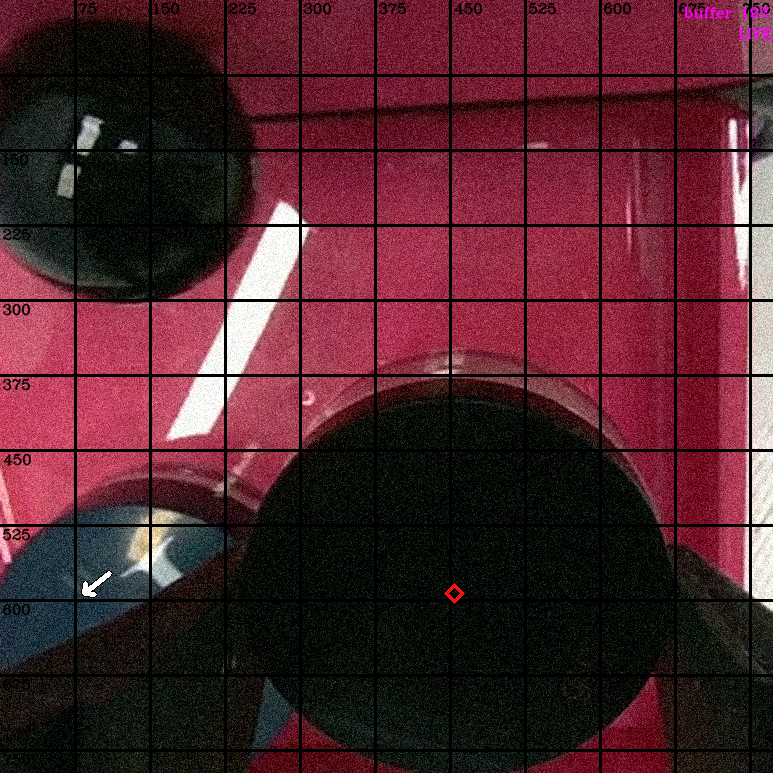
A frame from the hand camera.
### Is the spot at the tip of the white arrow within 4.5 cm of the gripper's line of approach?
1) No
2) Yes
1

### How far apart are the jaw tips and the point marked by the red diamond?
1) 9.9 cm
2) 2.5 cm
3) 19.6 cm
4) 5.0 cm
2

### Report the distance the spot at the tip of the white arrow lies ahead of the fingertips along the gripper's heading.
0.8 cm

